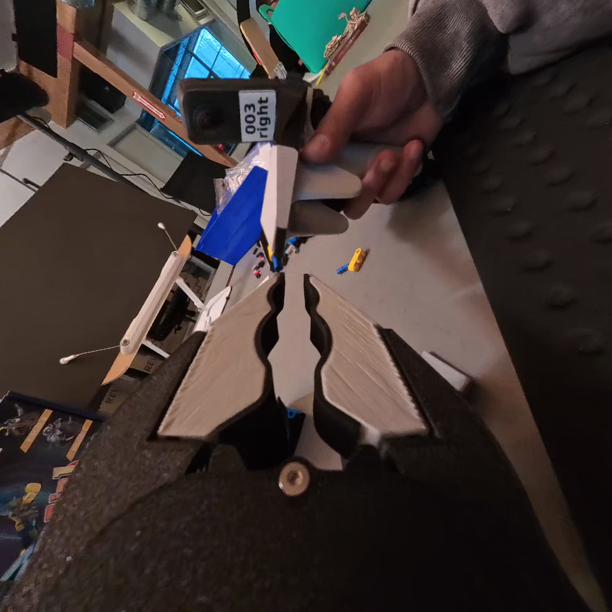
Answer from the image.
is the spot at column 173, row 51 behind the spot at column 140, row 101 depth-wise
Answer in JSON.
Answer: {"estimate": true}
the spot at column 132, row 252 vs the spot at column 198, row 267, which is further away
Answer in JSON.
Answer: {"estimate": "spot at column 198, row 267"}
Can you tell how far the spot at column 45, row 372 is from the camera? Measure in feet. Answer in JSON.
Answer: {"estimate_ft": 1.3}
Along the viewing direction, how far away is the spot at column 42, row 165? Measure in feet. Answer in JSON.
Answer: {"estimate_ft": 11.7}
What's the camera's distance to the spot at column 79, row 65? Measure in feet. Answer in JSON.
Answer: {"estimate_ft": 11.6}
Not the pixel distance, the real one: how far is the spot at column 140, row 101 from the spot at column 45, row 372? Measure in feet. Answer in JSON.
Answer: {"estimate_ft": 15.6}
